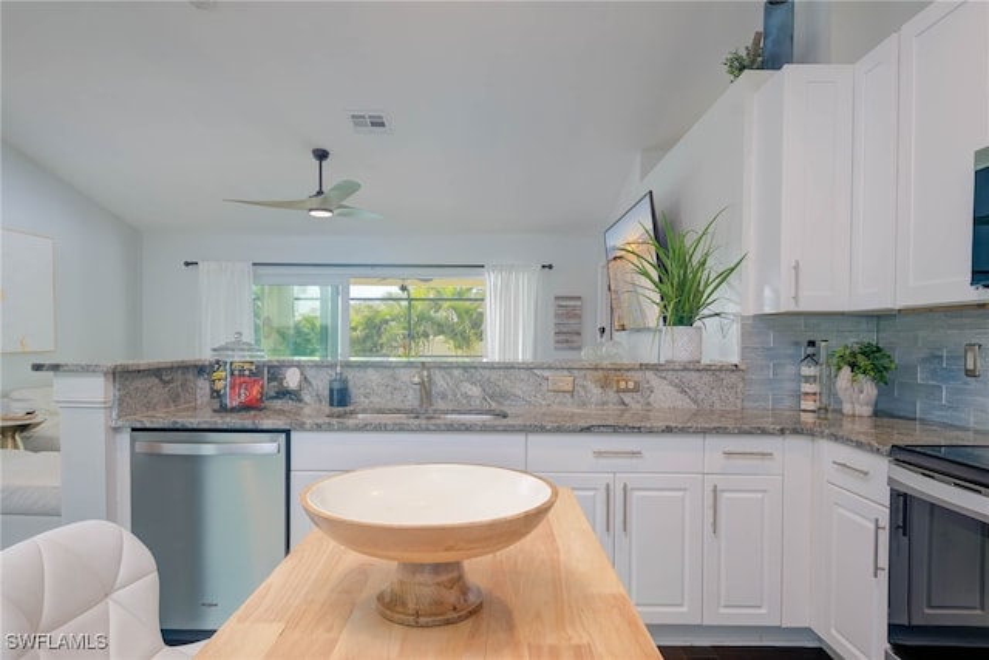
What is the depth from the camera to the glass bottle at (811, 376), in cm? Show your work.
Edges: (809, 339), (810, 412)
True size parallel to the image plane ≈ 32.6 cm
Size in the image = sqrt((810 - 809)^2 + (412 - 339)^2) = 73 px
Focal length ≈ 550 px
Distance from the camera = focal length * true size / size in the image = 550 * 32.6 / 73 = 245.6 cm
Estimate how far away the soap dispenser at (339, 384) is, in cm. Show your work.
Edges: (338, 360), (338, 408)
True size parallel to the image plane ≈ 22.7 cm
Size in the image = 408 - 360 = 48 px
Distance from the camera = focal length * true size / size in the image = 550 * 22.7 / 48 = 260.1 cm
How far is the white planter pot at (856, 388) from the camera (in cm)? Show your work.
Edges: (848, 366), (848, 415)
True size parallel to the image plane ≈ 21.2 cm
Size in the image = 415 - 366 = 49 px
Distance from the camera = focal length * true size / size in the image = 550 * 21.2 / 49 = 238.0 cm
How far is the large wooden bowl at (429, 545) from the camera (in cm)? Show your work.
Edges: (301, 497), (557, 497)
True size parallel to the image plane ≈ 34.0 cm
Size in the image = 557 - 301 = 256 px
Distance from the camera = focal length * true size / size in the image = 550 * 34.0 / 256 = 73.0 cm
